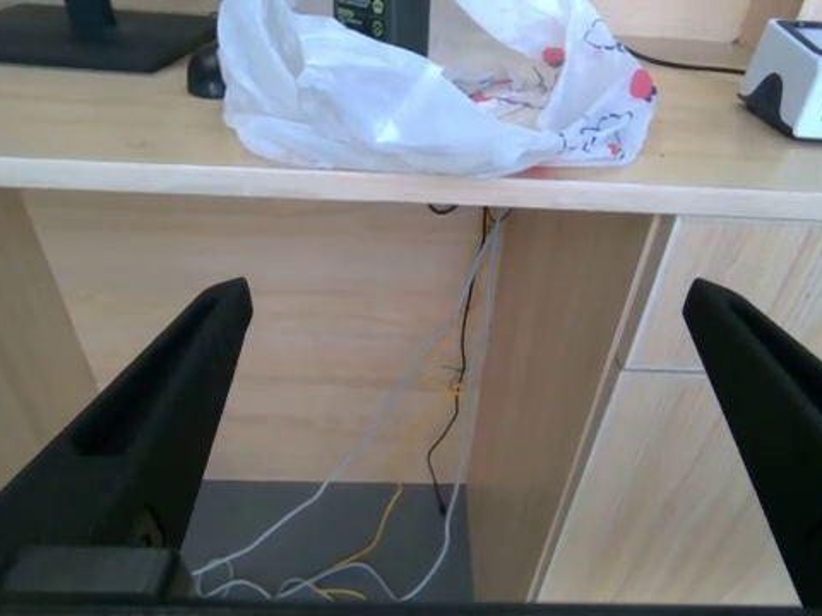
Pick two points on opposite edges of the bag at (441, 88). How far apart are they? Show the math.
Physical size ≈ 29.0 cm
Edge pixels: (228, 88), (655, 88)
Size in pixels = 655 - 228 = 427 px
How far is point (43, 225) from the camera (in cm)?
85.2
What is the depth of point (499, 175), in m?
0.29
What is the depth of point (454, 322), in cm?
95.3
